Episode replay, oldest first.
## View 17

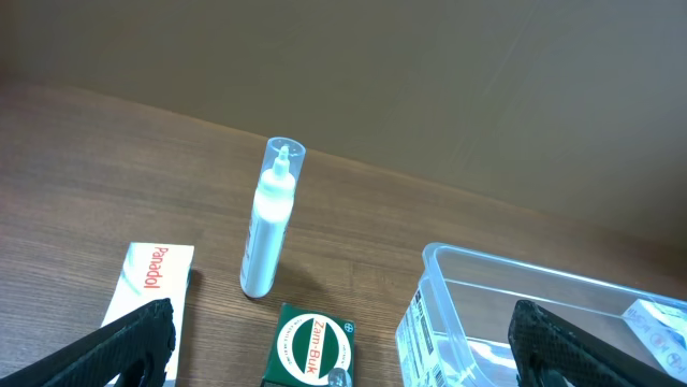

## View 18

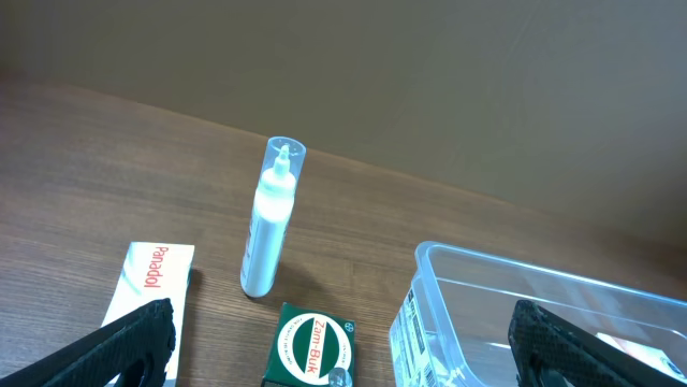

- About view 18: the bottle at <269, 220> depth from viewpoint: 262 millimeters
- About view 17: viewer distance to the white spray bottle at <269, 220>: 262 millimeters
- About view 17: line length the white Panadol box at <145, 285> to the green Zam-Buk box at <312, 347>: 128 millimeters
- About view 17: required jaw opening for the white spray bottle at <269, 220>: 29 millimeters
